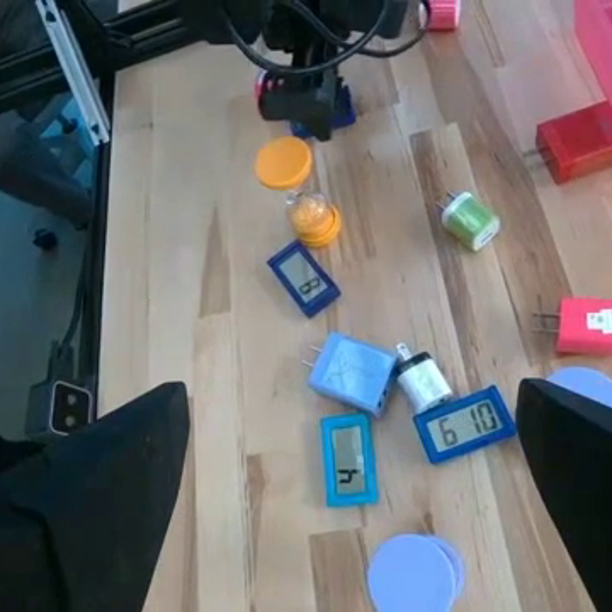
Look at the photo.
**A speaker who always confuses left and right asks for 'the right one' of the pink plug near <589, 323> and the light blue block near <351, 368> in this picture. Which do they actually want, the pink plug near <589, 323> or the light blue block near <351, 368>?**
the light blue block

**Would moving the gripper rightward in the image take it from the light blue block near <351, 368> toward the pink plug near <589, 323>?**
yes

